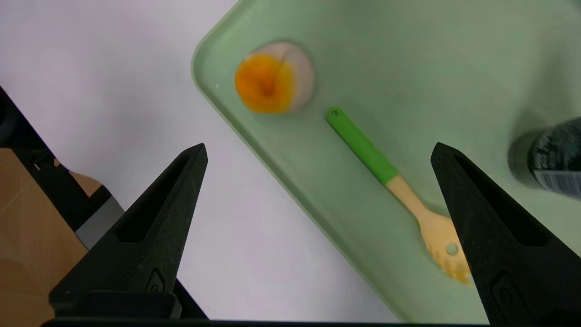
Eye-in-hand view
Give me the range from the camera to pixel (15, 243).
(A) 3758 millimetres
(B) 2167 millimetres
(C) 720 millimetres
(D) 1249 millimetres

(D)

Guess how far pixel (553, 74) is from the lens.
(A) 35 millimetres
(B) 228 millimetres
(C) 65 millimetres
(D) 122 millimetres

(B)

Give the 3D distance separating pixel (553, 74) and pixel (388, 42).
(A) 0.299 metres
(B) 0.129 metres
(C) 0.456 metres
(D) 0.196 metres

(B)

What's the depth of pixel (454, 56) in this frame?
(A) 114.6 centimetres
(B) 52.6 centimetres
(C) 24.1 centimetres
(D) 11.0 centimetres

(C)

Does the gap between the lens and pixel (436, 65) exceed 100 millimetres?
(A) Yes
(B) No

(A)

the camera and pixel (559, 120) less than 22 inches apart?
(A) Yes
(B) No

(A)

